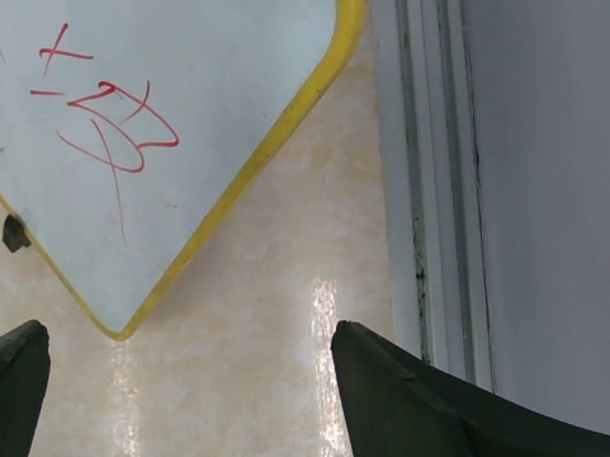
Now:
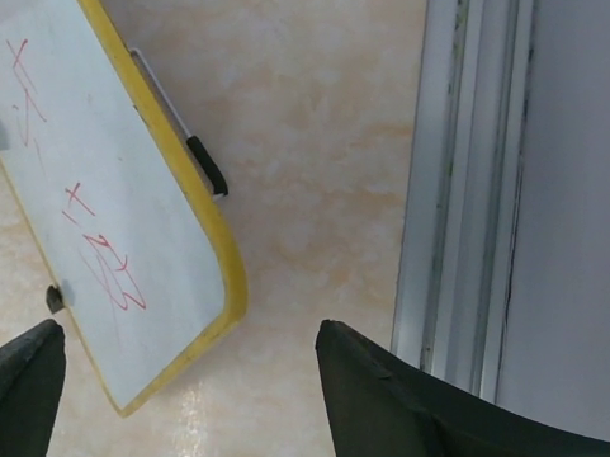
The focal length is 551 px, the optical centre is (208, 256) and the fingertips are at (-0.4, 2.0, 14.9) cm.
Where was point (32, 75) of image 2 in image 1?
out of view
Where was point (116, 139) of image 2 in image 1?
out of view
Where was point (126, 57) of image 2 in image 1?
out of view
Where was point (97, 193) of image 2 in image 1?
[99, 21]
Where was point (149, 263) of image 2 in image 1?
[190, 66]
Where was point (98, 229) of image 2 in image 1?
[97, 75]
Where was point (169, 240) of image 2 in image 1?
[240, 3]
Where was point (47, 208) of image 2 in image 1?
[4, 105]
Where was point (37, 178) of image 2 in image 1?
out of view
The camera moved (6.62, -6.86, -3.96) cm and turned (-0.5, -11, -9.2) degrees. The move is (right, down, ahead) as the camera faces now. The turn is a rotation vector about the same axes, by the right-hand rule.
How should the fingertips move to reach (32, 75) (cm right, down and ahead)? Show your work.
Same point in image 1: out of view, so can't triangulate
Estimated depth ≈ 27.9 cm
Right of the camera = (x - centre x) * depth / focal length = (32 - 208) * 27.9 / 551 = -8.9 cm
Down from the camera = (y - centre y) * depth / focal length = (75 - 256) * 27.9 / 551 = -9.2 cm
From the fingertips = (right, down, depth) - fingertips = (-8.9, -9.2, 27.9) - (-0.4, 2.0, 14.9) = (-8.5, -11.2, 13.0) cm
Would closing now pinch that exact spot? no
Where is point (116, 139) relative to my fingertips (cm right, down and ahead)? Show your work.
Same point in image 1: out of view, so can't triangulate
Estimated depth ≈ 21.0 cm
Right of the camera = (x - centre x) * depth / focal length = (116 - 208) * 21.0 / 551 = -3.5 cm
Down from the camera = (y - centre y) * depth / focal length = (139 - 256) * 21.0 / 551 = -4.5 cm
From the fingertips = (right, down, depth) - fingertips = (-3.5, -4.5, 21.0) - (-0.4, 2.0, 14.9) = (-3.1, -6.5, 6.1) cm
Would closing now pinch that exact spot? no
